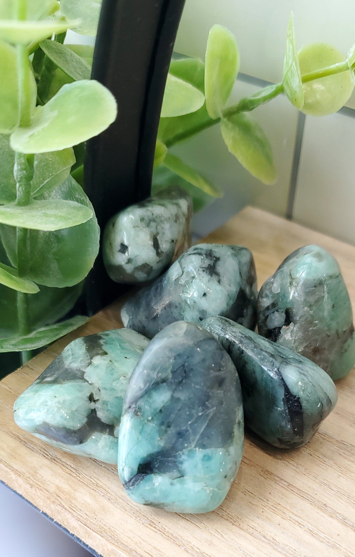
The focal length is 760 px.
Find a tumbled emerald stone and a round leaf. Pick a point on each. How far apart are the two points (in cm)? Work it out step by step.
Tumbled emerald stone: at (181, 423), depth ~ 11.9 cm
Round leaf: at (68, 118), depth ~ 11.5 cm
Difference across the image ~ 5.0 cm
Depth difference = 11.9 - 11.5 = 0.4 cm
Total distance = sqrt(difference across the image**2 + depth difference**2) = sqrt(5.0**2 + 0.4**2) = 5.0 cm
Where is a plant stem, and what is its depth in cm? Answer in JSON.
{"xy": [256, 101], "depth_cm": 15.4}
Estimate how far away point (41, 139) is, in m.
0.114
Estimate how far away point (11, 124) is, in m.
0.121
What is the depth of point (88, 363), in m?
0.133
